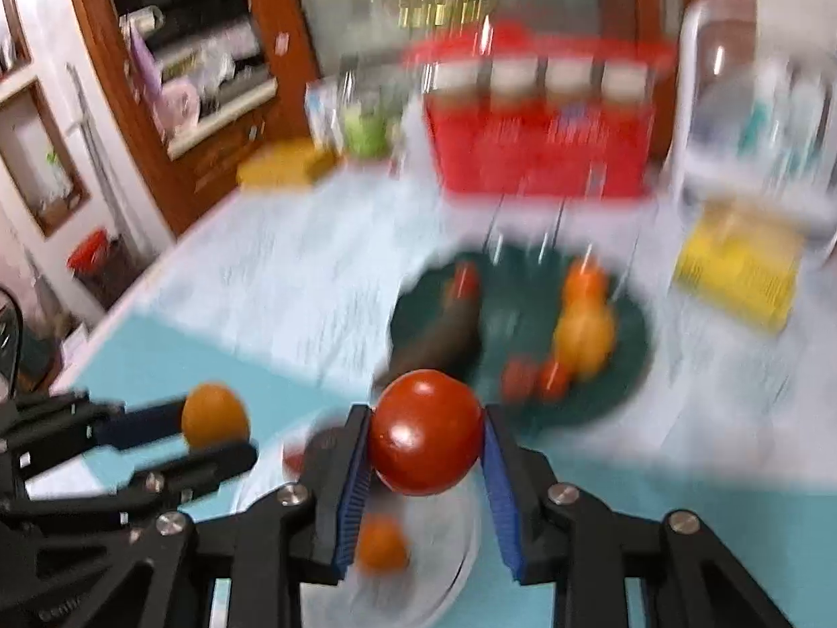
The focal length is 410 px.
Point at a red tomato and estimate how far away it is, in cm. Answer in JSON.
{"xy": [425, 433], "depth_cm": 10.3}
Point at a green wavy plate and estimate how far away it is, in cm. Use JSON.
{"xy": [523, 291], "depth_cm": 40.8}
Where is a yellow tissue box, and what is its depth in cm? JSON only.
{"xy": [739, 260], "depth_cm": 31.4}
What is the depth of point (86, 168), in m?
1.15
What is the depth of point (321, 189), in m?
0.68
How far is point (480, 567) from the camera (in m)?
0.24
